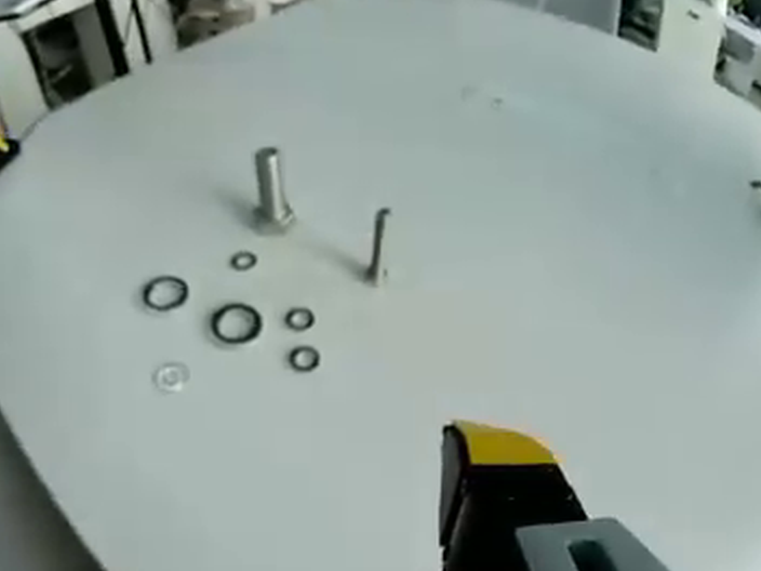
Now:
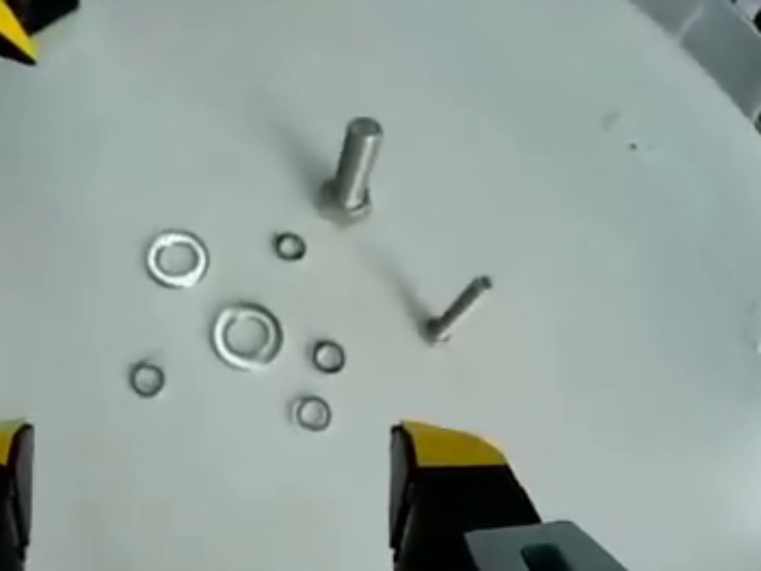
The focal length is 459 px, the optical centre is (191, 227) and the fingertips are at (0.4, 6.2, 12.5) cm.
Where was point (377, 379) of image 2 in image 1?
[343, 322]
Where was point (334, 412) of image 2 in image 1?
[319, 352]
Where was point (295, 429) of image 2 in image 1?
[293, 374]
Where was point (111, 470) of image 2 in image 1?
[163, 451]
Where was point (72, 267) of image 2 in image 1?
[83, 323]
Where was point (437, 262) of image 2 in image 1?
[359, 233]
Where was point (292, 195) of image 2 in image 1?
[234, 226]
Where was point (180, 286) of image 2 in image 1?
[172, 311]
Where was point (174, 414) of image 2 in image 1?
[198, 395]
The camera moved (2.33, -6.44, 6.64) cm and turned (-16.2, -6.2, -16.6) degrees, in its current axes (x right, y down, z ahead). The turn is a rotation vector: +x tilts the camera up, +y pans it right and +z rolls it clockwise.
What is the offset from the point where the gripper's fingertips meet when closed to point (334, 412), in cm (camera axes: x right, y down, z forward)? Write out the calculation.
Same point in image 1: (319, 352)
Lens distortion: large, but it mostly cancels out here
Corrected for the turn = (319, 352) rotated by (16.2, 6.2, 16.6) degrees = (344, 260)
Disparity in y = 260 - 412 = -152 px
Pixels from centre = 260 - 227 = 33 px
Depth = (focal length × move down - pixels from centre × move ahead) / disparity = (459 × (-6.44) - 33 × 6.64) / (-152) = (-2955.96 - 219.12) / (-152) = -3175.08 / (-152) = 20.9 cm
Right of the camera ≈ 7.1 cm
Down from the camera ≈ 9.2 cm
Offset = (right, down, depth) - fingertips = (7.1, 9.2, 20.9) - (0.4, 6.2, 12.5) = (6.7, 3.0, 8.4) cm
Between the fingers? no
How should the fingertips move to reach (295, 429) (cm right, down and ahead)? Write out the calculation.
Same point in image 1: (293, 374)
Lens distortion: large, but it mostly cancels out here
Corrected for the turn = (293, 374) rotated by (16.2, 6.2, 16.6) degrees = (312, 272)
Disparity in y = 272 - 429 = -157 px
Pixels from centre = 272 - 227 = 45 px
Depth = (focal length × move down - pixels from centre × move ahead) / disparity = (459 × (-6.44) - 45 × 6.64) / (-157) = (-2955.96 - 298.8) / (-157) = -3254.76 / (-157) = 20.7 cm
Right of the camera ≈ 5.2 cm
Down from the camera ≈ 10.0 cm
Offset = (right, down, depth) - fingertips = (5.2, 10.0, 20.7) - (0.4, 6.2, 12.5) = (4.8, 3.8, 8.2) cm
Between the fingers? no
